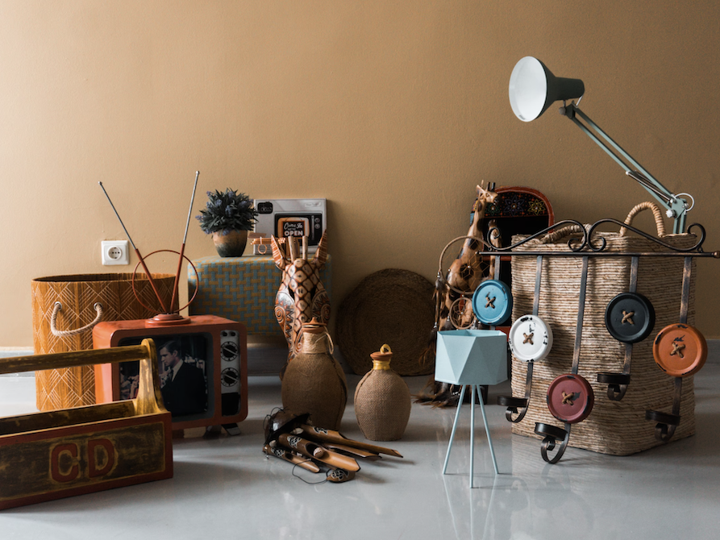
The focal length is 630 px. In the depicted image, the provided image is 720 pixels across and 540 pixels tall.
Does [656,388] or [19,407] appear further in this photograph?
[19,407]

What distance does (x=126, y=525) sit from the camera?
112cm

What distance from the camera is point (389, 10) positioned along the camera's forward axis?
249 cm

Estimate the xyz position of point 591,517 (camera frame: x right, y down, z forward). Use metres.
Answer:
(0.43, 0.46, 1.17)

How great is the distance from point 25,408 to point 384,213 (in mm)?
1450

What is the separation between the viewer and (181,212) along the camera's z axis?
248 centimetres

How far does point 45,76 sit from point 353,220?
4.39 ft

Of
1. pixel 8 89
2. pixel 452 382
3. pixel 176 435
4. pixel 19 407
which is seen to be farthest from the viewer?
pixel 8 89

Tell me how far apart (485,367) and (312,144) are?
4.78ft

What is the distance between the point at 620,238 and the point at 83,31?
2.13 metres

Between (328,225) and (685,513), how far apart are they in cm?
166

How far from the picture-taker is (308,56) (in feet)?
8.14

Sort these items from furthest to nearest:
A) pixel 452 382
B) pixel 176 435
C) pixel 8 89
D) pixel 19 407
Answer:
pixel 8 89 → pixel 19 407 → pixel 176 435 → pixel 452 382

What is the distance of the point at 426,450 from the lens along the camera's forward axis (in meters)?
1.55

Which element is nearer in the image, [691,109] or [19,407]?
[19,407]

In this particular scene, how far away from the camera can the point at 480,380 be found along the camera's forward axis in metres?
1.30

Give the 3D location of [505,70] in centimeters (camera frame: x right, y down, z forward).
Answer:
(58, -80, 252)

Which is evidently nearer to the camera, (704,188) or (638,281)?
(638,281)

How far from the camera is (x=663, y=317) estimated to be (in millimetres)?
1510

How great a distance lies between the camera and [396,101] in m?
2.51

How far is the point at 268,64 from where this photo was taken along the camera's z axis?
2.47 meters

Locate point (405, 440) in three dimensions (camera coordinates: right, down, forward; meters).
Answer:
(0.12, 0.44, 1.63)

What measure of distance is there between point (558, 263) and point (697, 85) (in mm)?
1533
